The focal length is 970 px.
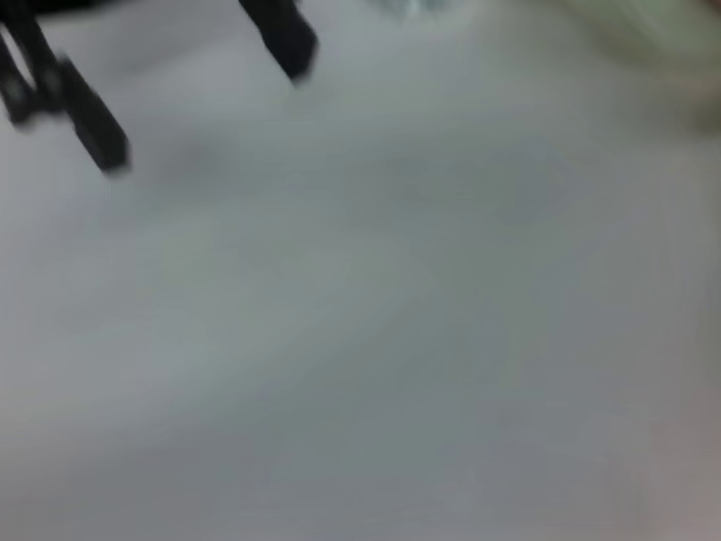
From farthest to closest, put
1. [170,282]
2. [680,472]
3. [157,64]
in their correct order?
[157,64] → [170,282] → [680,472]

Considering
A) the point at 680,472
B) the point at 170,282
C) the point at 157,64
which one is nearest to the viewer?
the point at 680,472

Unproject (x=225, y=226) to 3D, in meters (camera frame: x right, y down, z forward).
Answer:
(-0.055, -0.018, 0.393)

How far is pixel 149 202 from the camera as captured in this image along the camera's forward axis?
1.326 feet

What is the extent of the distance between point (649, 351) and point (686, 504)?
0.182 ft

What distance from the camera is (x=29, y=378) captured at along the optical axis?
36.3 cm

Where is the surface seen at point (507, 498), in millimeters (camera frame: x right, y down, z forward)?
(48, 75, 320)

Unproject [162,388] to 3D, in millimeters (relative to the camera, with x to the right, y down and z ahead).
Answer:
(-72, 43, 355)

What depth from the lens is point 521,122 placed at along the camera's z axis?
40.7 cm

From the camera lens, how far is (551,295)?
360 millimetres

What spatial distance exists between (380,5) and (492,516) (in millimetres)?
245

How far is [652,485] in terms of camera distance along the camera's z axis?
0.318 m

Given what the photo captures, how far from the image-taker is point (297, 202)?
39.6 centimetres

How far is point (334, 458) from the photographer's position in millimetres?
333

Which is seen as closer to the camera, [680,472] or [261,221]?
[680,472]

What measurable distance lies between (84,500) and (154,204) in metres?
0.127

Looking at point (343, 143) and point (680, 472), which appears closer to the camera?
point (680, 472)

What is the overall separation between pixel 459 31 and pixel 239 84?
4.02 inches

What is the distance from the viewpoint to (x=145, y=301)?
37.7cm

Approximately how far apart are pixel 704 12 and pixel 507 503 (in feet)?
0.773

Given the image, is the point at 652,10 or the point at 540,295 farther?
the point at 652,10

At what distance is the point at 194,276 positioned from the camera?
15.01 inches

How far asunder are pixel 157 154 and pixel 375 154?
95 millimetres
